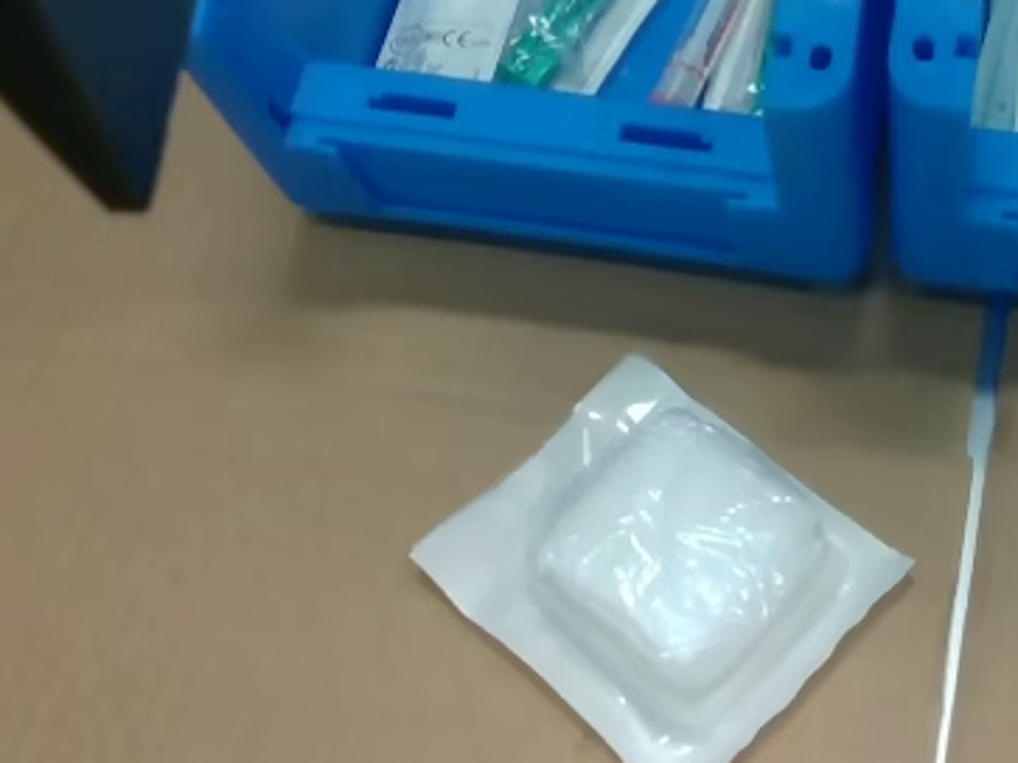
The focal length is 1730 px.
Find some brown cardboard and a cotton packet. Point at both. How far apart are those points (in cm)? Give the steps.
Brown cardboard: at (136, 458), depth ≈ 41.5 cm
Cotton packet: at (660, 570), depth ≈ 35.8 cm
Offset across the image ≈ 12.8 cm
Depth offset = 41.5 - 35.8 = 5.7 cm
Distance = sqrt(offset across the image^2 + depth offset^2) = sqrt(12.8^2 + 5.7^2) = 14.0 cm
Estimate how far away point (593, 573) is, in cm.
35.9
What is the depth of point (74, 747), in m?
0.375
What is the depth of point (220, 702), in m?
0.378
